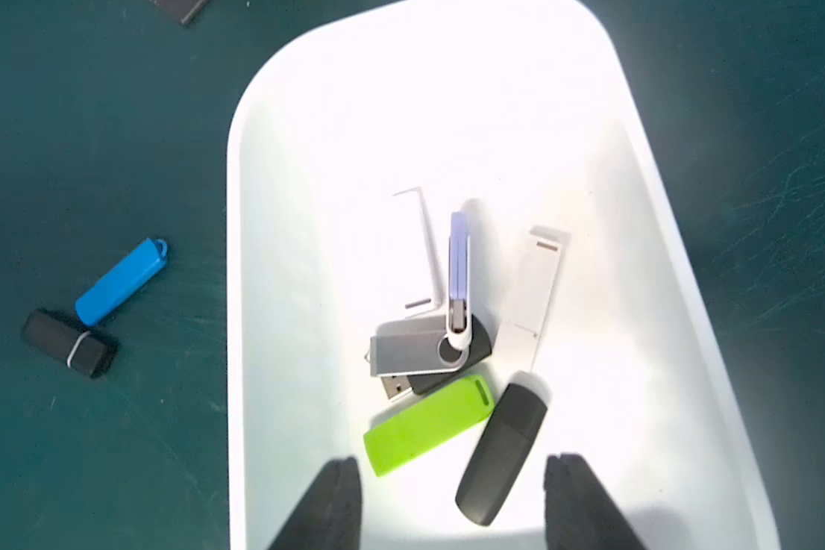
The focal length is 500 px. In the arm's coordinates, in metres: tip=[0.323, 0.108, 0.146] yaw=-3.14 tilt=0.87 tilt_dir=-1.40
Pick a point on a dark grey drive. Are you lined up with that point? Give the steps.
Dark grey drive: pixel (499, 454)
Where the gripper would land, going straight down: (497, 467)
Gap right in the image ≈ 0.001 m
Gap up in the image ≈ 0.004 m
Image right, in the arm's axes = (cos(yaw), sin(yaw)) = (cos(-3.14), sin(-3.14)) = (-1.000, -0.002)
Image up, in the arm's axes = (-sin(yaw), cos(yaw)) = (0.002, -1.000)
Move = gap right × image right + gap up × image up = 0.001 × (-1.000, -0.002) + 0.004 × (0.002, -1.000) = (-0.001, -0.004) m
Goal = tip + move = (0.323, 0.108) + (-0.001, -0.004) = (0.322, 0.104) m
Distance to move = √((-0.001)² + (-0.004)²) = 0.004 m
Lined up (within 0.02 m)? 0.004 < 0.02, so yes
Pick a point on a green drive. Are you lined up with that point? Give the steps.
Green drive: pixel (427, 425)
Where the gripper would land, going straight down: (497, 467)
Gap right in the image ≈ -0.031 m
Gap up in the image ≈ 0.015 m
Image right, in the arm's axes = (cos(yaw), sin(yaw)) = (cos(-3.14), sin(-3.14)) = (-1.000, -0.002)
Image up, in the arm's axes = (-sin(yaw), cos(yaw)) = (0.002, -1.000)
Move = gap right × image right + gap up × image up = -0.031 × (-1.000, -0.002) + 0.015 × (0.002, -1.000) = (0.031, -0.015) m
Goal = tip + move = (0.323, 0.108) + (0.031, -0.015) = (0.354, 0.093) m
Distance to move = √(0.031² + (-0.015)²) = 0.034 m
Lined up (within 0.02 m)? 0.034 ≥ 0.02, so no
